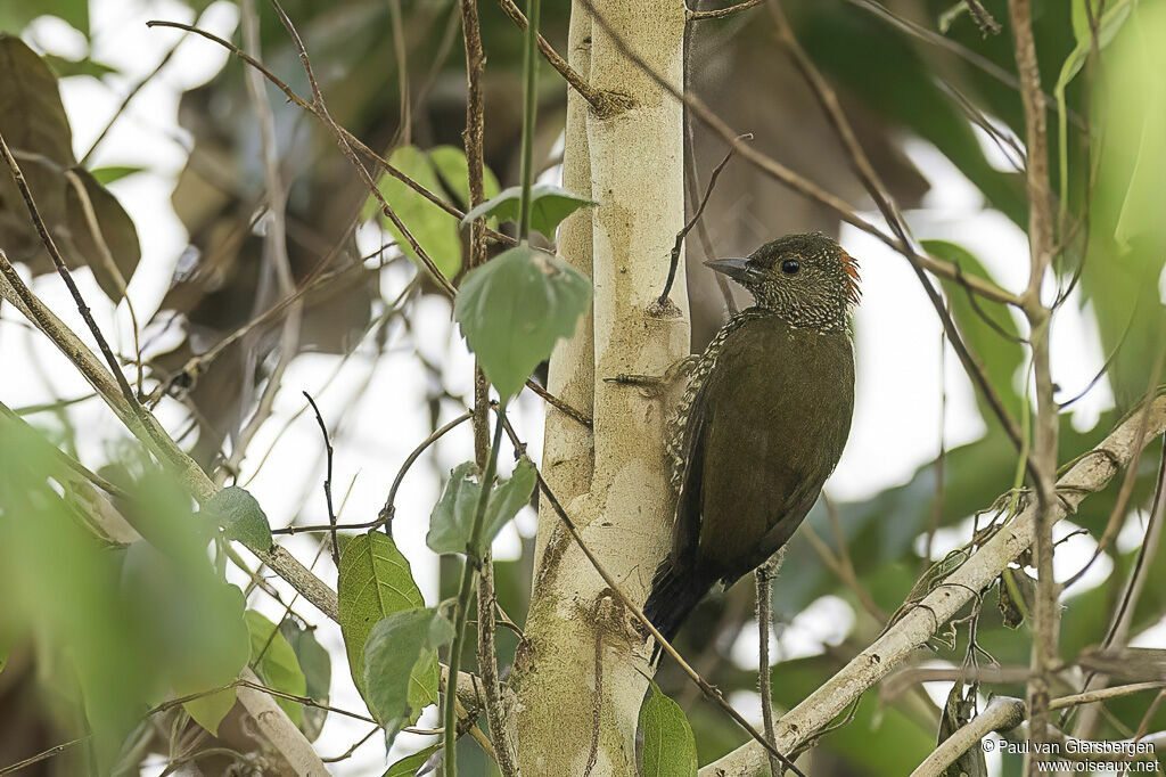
Query: What's the actual width across the woodpecker at (760,418) (inches)?
Result: 2.9
Query: Range to the woodpecker at (760,418) (inches)?
Result: 30.4
Query: how big is the woodpecker at (760,418) lengthwise
Use inches.
Result: 7.5
Query: What is the true length of the green leaf at (377,600), not its size in pixels (inches)?
Result: 2.6
